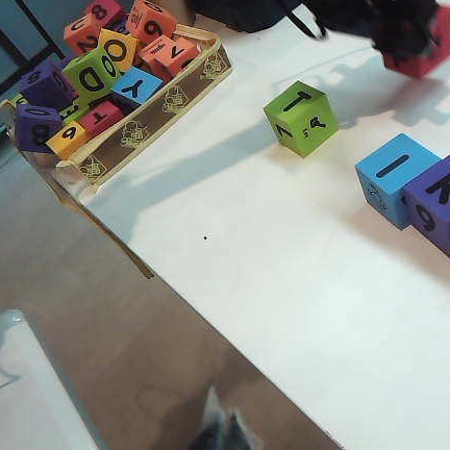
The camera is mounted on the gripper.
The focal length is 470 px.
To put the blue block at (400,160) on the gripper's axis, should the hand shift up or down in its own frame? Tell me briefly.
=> Move down.
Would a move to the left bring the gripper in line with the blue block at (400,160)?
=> no
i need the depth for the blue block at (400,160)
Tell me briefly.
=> Close to 388 mm.
